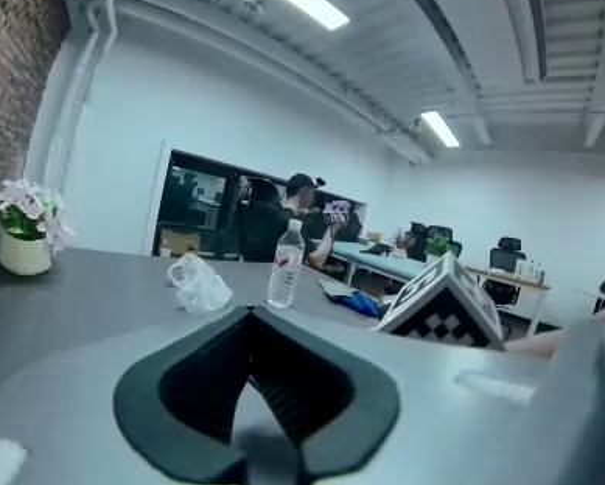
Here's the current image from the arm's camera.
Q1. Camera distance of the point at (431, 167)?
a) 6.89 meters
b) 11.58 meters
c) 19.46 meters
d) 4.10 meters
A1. d)

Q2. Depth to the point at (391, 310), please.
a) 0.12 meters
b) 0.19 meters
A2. b)

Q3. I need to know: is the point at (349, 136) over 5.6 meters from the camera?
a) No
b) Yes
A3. a)

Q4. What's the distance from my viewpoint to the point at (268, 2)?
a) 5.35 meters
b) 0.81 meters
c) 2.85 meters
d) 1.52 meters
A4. d)

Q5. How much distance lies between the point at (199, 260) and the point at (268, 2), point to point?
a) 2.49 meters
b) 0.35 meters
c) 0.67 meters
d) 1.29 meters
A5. a)

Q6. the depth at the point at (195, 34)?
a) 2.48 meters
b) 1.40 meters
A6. b)

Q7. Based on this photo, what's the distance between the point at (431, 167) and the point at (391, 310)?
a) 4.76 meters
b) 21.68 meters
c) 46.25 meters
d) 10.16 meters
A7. a)

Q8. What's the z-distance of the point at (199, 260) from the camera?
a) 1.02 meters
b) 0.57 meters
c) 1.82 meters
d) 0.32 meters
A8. b)

